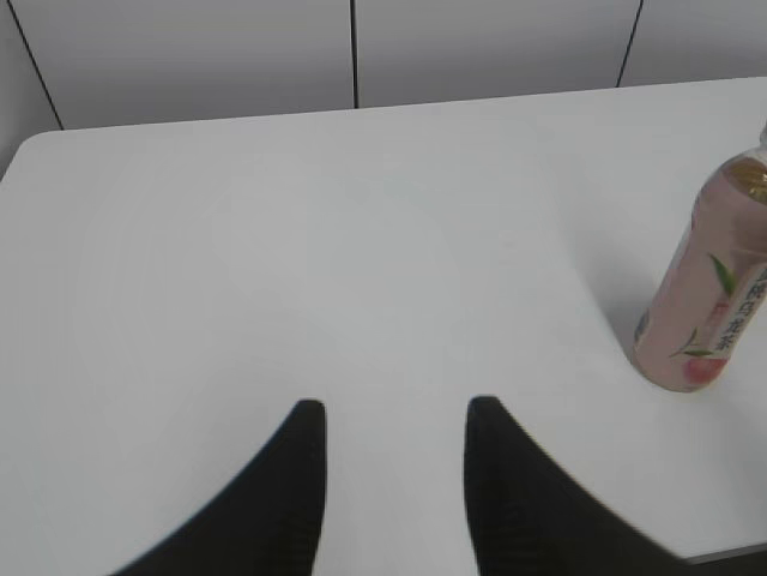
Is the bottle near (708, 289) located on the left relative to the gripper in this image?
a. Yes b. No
b
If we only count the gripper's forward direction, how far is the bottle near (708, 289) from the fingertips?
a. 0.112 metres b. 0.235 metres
b
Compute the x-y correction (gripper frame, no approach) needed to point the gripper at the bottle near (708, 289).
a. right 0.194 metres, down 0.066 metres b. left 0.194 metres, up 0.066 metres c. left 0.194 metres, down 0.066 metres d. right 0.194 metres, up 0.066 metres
a
